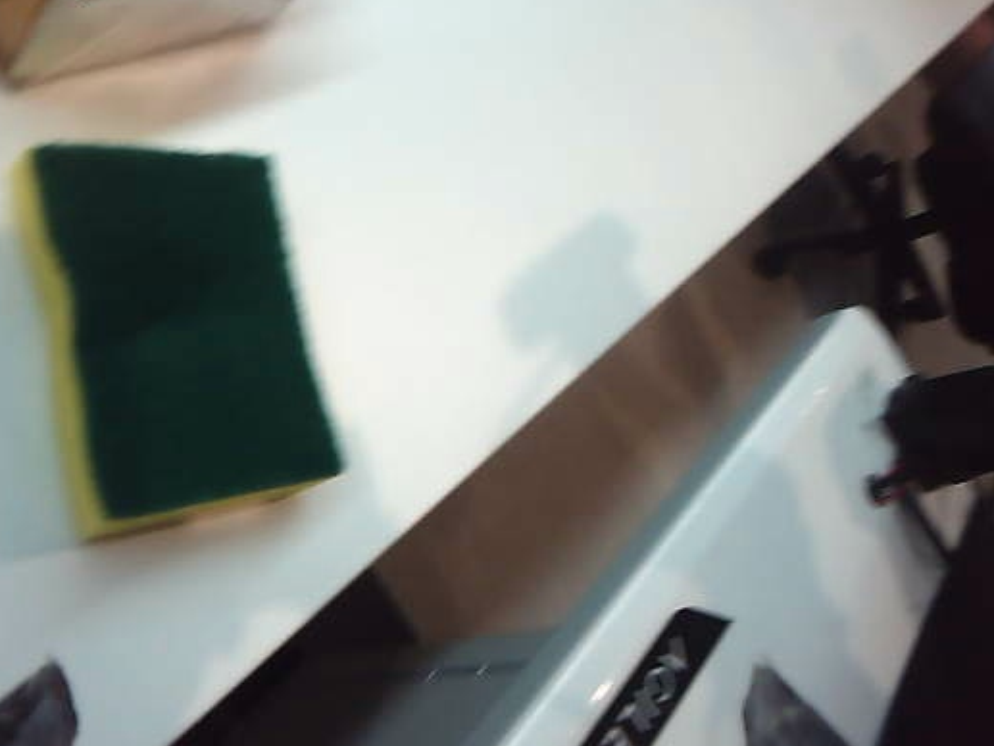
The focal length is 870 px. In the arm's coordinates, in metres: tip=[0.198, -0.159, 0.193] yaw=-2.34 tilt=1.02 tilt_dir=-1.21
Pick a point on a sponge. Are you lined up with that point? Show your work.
Sponge: pixel (191, 408)
Spot straight below the gripper: (70, 686)
Error right in the image ~ 0.012 m
Error up in the image ~ 0.070 m
Image right, in the arm's axes = (cos(yaw), sin(yaw)) = (cos(-2.34), sin(-2.34)) = (-0.696, -0.718)
Image up, in the arm's axes = (-sin(yaw), cos(yaw)) = (0.718, -0.696)
Move = error right * image right + error up * image up = 0.012 * (-0.696, -0.718) + 0.070 * (0.718, -0.696) = (0.042, -0.057) m
Goal = tip + move = (0.198, -0.159) + (0.042, -0.057) = (0.240, -0.216) m
Distance to move = sqrt(0.042**2 + (-0.057)**2) = 0.071 m
Lined up (within 0.02 m)? 0.071 >= 0.02, so no
